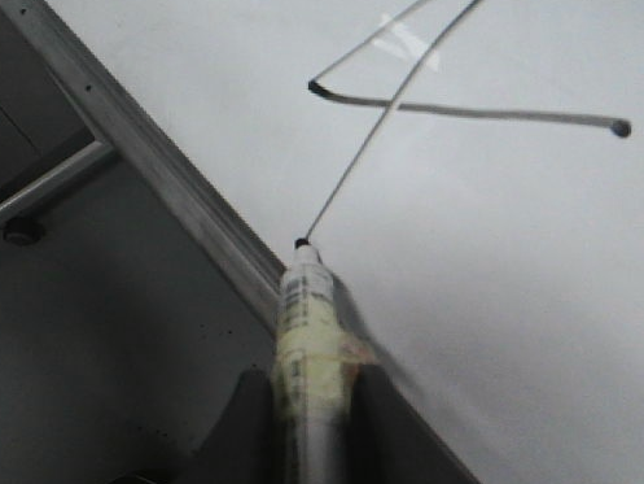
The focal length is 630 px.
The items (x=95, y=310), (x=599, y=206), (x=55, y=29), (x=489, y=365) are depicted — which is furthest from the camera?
(x=95, y=310)

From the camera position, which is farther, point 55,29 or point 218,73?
point 55,29

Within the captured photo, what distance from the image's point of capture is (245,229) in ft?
0.688

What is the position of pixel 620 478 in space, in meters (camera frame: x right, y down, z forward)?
(0.070, 0.055, 0.150)

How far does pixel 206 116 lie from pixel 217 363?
0.993m

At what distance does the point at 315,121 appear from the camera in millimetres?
192

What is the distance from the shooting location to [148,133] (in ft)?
0.778

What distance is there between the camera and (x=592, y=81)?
0.470ft

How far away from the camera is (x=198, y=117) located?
0.222 m

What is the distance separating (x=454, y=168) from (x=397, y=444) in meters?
0.096

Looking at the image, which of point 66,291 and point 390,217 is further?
point 66,291

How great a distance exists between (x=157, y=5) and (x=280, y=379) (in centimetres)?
17.0

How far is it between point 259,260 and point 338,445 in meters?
0.110

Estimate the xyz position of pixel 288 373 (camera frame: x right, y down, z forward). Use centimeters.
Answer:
(-0.6, 2.3, 11.2)

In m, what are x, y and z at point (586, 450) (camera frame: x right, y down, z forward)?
(0.064, 0.050, 0.155)

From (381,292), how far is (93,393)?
1.116m

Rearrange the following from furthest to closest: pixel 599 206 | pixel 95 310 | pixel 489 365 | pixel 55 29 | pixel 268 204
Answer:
pixel 95 310, pixel 55 29, pixel 268 204, pixel 489 365, pixel 599 206

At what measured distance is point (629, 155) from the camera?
0.141 meters

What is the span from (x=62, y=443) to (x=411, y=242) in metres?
1.142

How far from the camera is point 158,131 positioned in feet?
0.771

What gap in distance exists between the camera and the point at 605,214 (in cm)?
14.5

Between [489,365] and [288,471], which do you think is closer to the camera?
[288,471]

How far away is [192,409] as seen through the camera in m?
1.133
